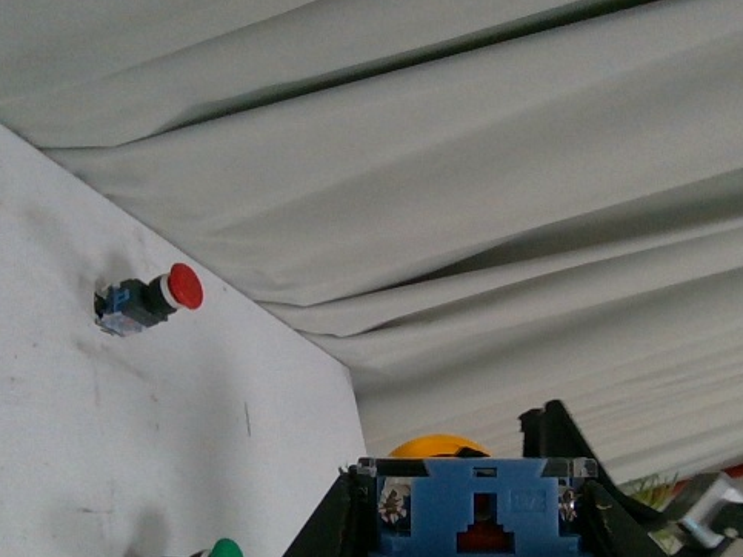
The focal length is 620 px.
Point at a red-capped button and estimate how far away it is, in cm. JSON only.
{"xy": [183, 282], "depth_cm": 47.7}
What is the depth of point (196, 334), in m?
0.60
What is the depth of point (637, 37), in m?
0.44
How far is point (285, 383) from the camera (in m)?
0.77
